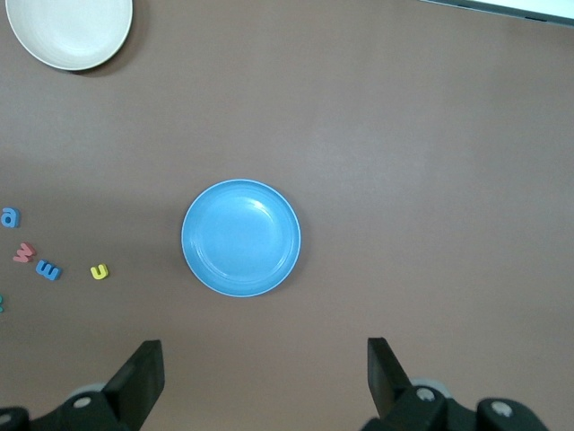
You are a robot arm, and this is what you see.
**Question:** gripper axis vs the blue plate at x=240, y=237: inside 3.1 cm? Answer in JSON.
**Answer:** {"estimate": false}

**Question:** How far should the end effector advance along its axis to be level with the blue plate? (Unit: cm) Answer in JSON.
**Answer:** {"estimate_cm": 43.1}

